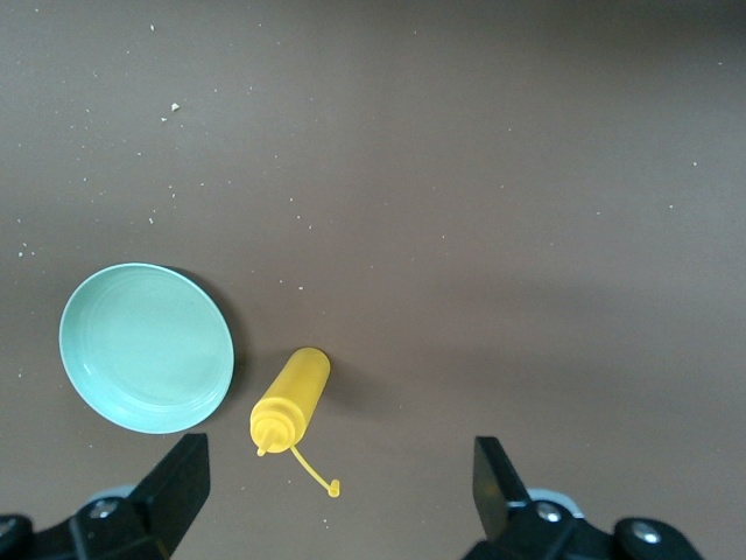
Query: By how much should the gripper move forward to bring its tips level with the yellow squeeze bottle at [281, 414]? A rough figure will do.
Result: Something like 8 inches.
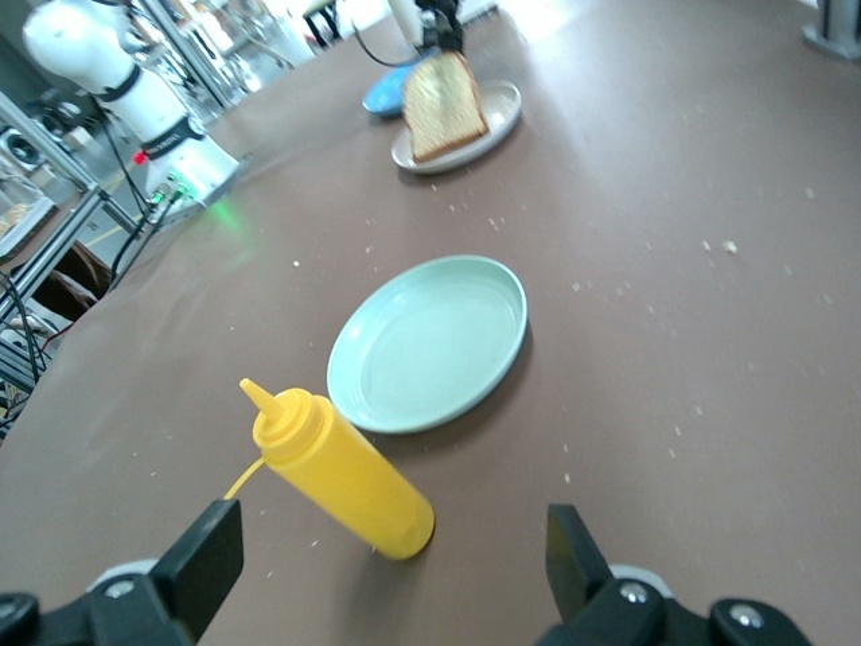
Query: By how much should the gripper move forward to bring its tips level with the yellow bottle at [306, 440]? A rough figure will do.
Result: Something like 4 inches.
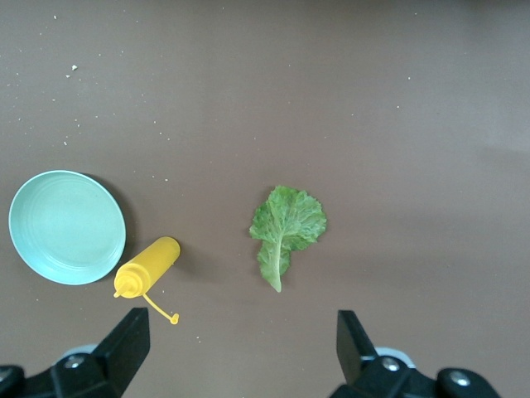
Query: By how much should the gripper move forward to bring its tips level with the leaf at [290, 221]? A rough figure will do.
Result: Something like 14 inches.
